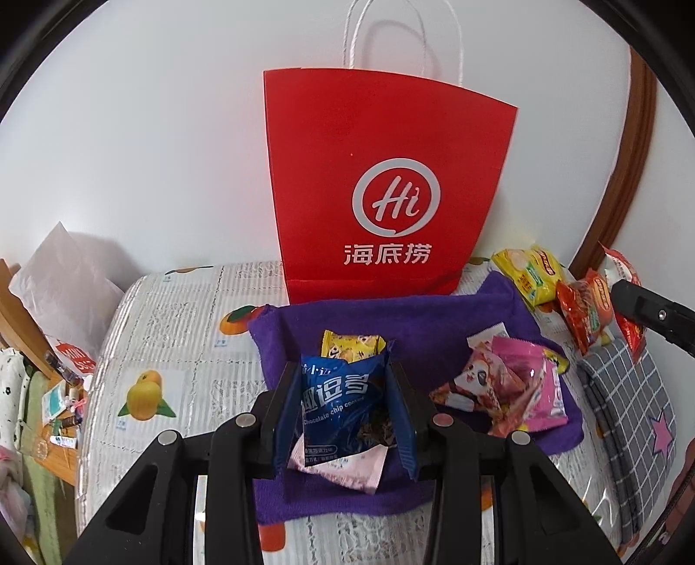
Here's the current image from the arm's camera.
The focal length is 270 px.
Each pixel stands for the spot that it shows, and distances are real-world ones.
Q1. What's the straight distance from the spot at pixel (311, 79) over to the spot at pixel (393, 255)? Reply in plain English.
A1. The distance of the spot at pixel (311, 79) from the spot at pixel (393, 255) is about 19.2 cm.

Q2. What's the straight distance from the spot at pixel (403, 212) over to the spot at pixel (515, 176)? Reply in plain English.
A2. The distance of the spot at pixel (403, 212) from the spot at pixel (515, 176) is about 27.4 cm.

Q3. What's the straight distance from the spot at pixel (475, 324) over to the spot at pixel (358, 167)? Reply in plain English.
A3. The distance of the spot at pixel (475, 324) from the spot at pixel (358, 167) is about 24.5 cm.

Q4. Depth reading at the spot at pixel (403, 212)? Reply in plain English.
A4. Relative to the camera, the spot at pixel (403, 212) sits at a depth of 23.9 cm.

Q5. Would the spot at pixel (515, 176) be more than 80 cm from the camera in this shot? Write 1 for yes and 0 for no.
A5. 0

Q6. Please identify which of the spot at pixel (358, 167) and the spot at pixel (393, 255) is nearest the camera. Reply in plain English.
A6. Comparing the spot at pixel (358, 167) and the spot at pixel (393, 255), the smaller distance from the camera belongs to the spot at pixel (358, 167).

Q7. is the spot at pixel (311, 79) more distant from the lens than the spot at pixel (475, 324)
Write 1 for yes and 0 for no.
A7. 0

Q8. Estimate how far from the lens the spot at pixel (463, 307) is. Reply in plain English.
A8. The photo places the spot at pixel (463, 307) at a depth of 31.8 cm.

